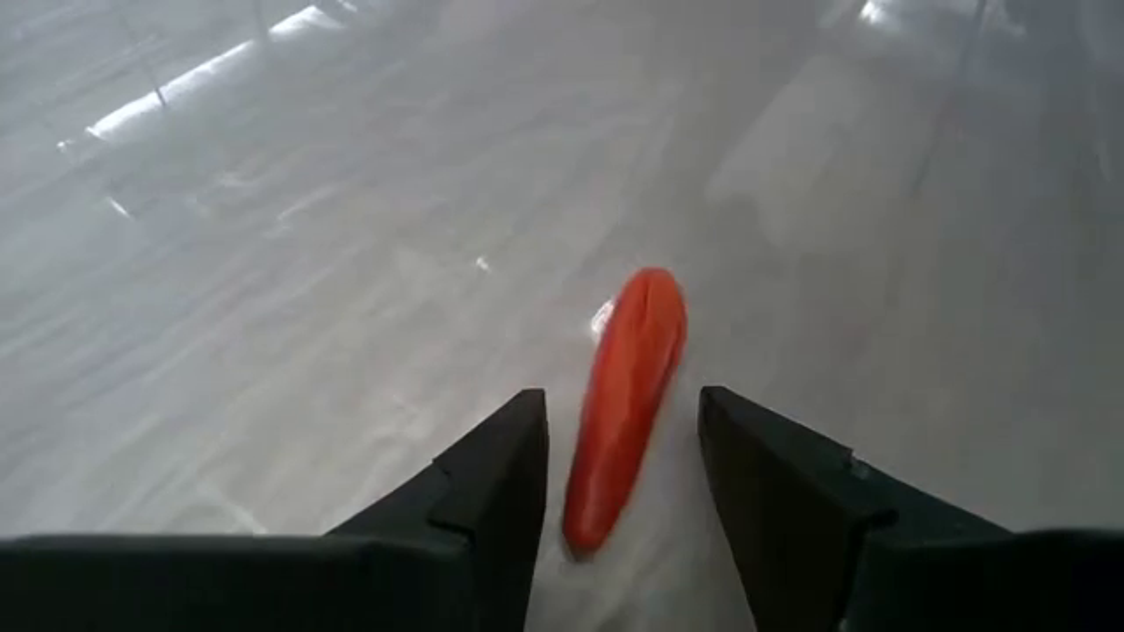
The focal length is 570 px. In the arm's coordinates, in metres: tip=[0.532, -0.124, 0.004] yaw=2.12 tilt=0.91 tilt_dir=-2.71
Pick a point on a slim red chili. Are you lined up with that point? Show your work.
Slim red chili: pixel (626, 408)
Spot straight below the gripper: (619, 420)
Offset right in the image ≈ 0.001 m
Offset up in the image ≈ 0.001 m
Image right, in the arm's axes = (cos(yaw), sin(yaw)) = (cos(2.12), sin(2.12)) = (-0.522, 0.853)
Image up, in the arm's axes = (-sin(yaw), cos(yaw)) = (-0.853, -0.522)
Move = offset right × image right + offset up × image up = 0.001 × (-0.522, 0.853) + 0.001 × (-0.853, -0.522) = (-0.001, 0.000) m
Goal = tip + move = (0.532, -0.124) + (-0.001, 0.000) = (0.531, -0.124) m
Distance to move = √((-0.001)² + 0.000²) = 0.001 m
Lined up (within 0.02 m)? 0.001 < 0.02, so yes
